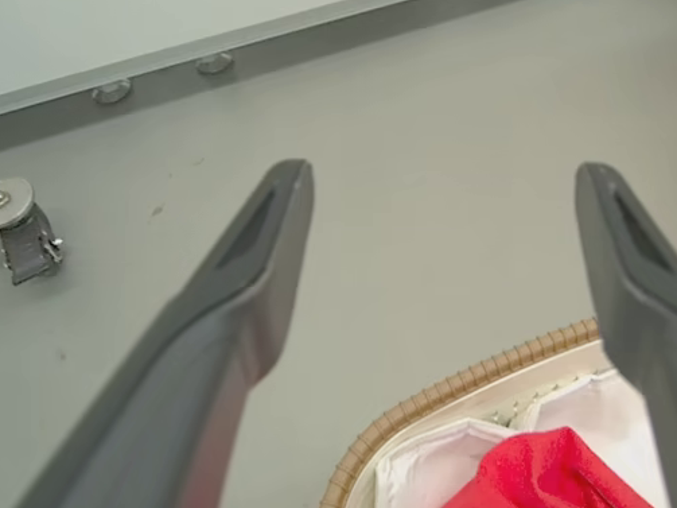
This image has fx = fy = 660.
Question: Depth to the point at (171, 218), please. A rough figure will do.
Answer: 24 in

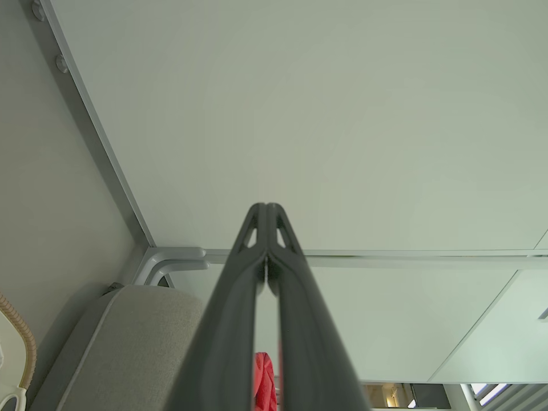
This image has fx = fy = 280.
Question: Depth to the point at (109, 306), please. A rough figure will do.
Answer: 23 in

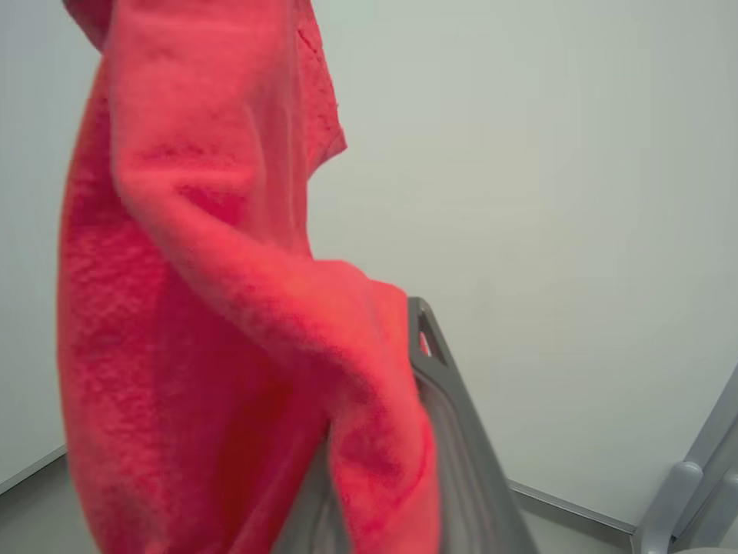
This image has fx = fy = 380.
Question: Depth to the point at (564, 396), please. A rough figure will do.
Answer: 22 in

